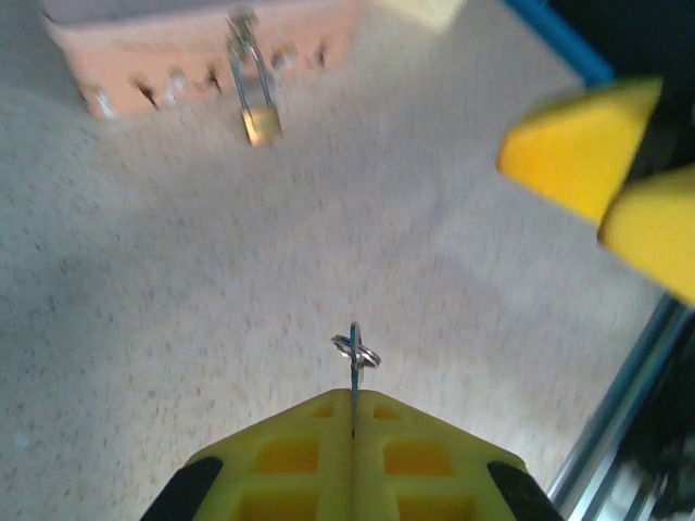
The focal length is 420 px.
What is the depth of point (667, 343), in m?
0.41
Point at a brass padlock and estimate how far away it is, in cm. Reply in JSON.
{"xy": [262, 118], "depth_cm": 34.8}
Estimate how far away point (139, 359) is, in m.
0.28
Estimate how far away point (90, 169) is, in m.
0.31
